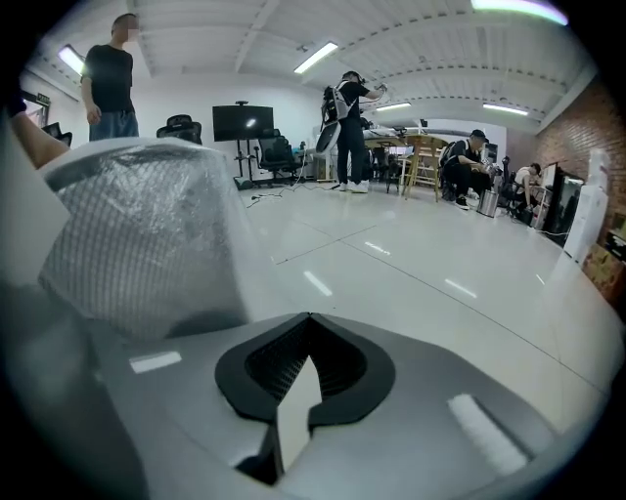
**What's the depth of the spot at pixel 343,251 in this frame? Reply in plain English.**
1.6 feet, roughly.

**What's the depth of the spot at pixel 339,312 in this frame? Reply in plain English.**
0.9 feet, roughly.

**What's the depth of the spot at pixel 326,187 in this frame? Reply in plain English.**
7.1 feet, roughly.

**What's the depth of the spot at pixel 255,171 in this frame? Reply in plain English.**
10.0 feet, roughly.

**What's the depth of the spot at pixel 247,190 in this frame? Reply in plain English.**
7.7 feet, roughly.

